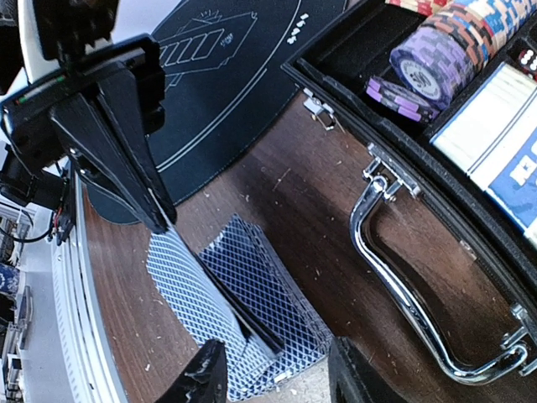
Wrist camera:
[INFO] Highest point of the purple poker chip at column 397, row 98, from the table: 1.6 inches.
